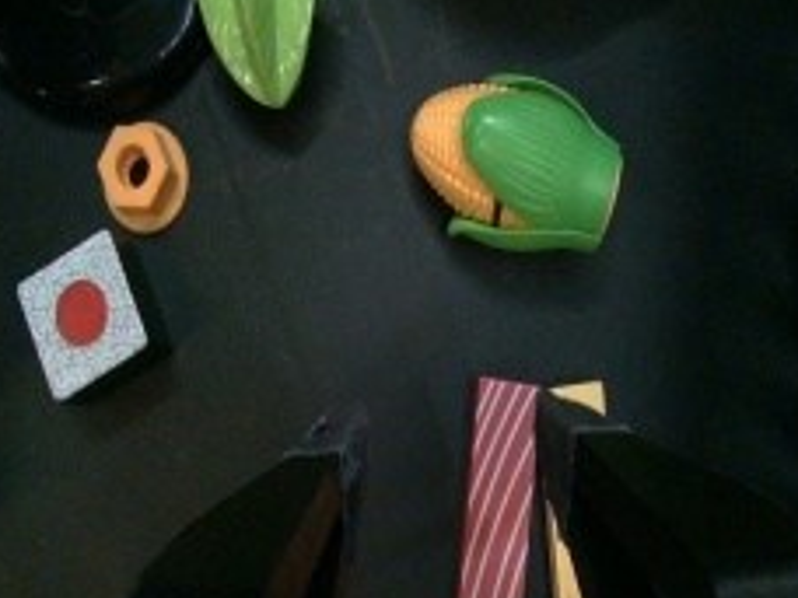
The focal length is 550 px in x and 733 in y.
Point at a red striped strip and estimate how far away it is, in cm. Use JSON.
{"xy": [498, 501], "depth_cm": 21.3}
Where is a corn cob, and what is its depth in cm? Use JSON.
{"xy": [519, 166], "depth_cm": 19.3}
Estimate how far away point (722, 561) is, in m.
0.077
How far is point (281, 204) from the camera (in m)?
0.222
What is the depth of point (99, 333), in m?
0.190
